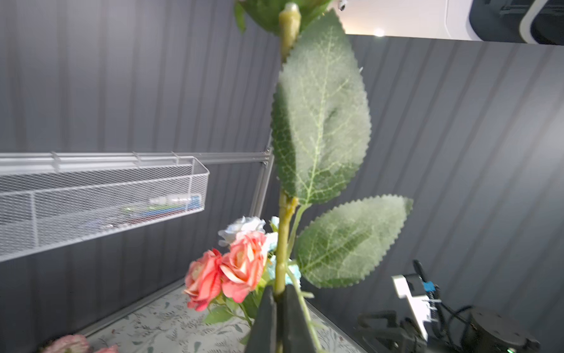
Query: How far off is the spot at pixel x=196, y=6 from whoever took this picture? Round it.
Result: Close to 0.51 metres.
Query: By what amount is the spot at pixel x=95, y=182 deeper than the spot at pixel x=320, y=130? Round it.
Result: 0.38 metres farther.
Query: Camera-to-spot at pixel x=294, y=168 range? Round it.
Result: Close to 0.07 metres.
Query: Is the spot at pixel x=171, y=0 nearer the camera than the spot at pixel x=428, y=301, or is it the reverse?
Result: The spot at pixel x=428, y=301, I think.
Query: Depth estimate for the spot at pixel x=340, y=52, please. Round it.
Result: Somewhere near 0.07 metres.
